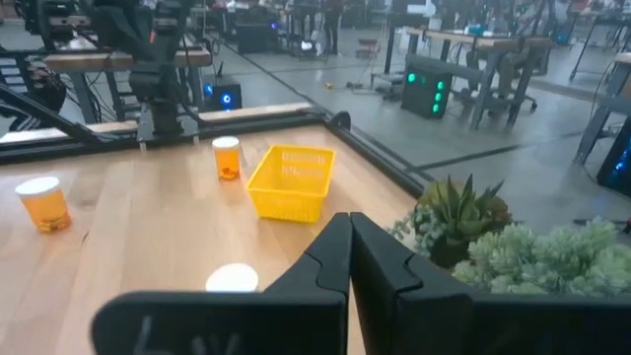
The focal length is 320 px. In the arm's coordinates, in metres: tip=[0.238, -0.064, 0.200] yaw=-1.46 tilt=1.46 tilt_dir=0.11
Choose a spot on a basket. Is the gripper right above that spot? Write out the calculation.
Basket: at (291, 182)
Going straight down, the gripper lands: below the image
Error right in the image ≈ -0.048 m
Error up in the image ≈ 0.403 m
Image right, in the arm's axes = (cos(yaw), sin(yaw)) = (cos(-1.46), sin(-1.46)) = (0.111, -0.994)
Image up, in the arm's axes = (-sin(yaw), cos(yaw)) = (0.994, 0.111)
Move = error right × image right + error up × image up = -0.048 × (0.111, -0.994) + 0.403 × (0.994, 0.111) = (0.395, 0.092) m
New position = tip + move = (0.238, -0.064) + (0.395, 0.092) = (0.633, 0.028) m
Distance to move = √(0.395² + 0.092²) = 0.406 m
Lined up (within 0.02 m)? 0.406 ≥ 0.02, so no
